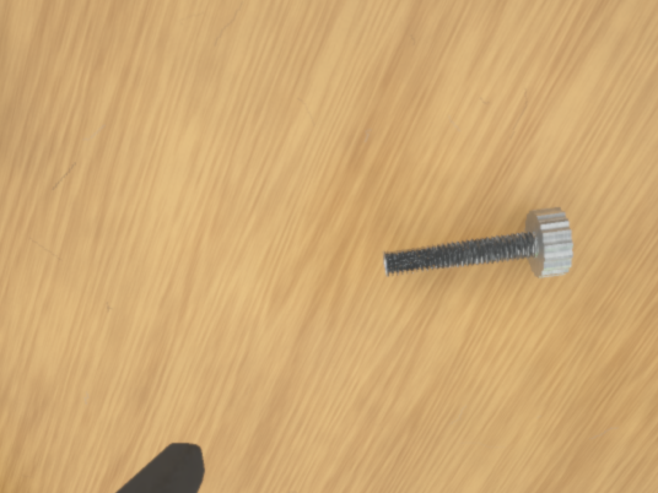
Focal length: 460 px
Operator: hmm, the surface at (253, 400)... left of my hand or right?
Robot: Left.
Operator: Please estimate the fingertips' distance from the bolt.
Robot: 0.064 metres.
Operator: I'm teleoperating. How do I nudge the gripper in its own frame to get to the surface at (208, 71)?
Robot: 0.061 metres left, then 0.081 metres up, then 0.058 metres forward.
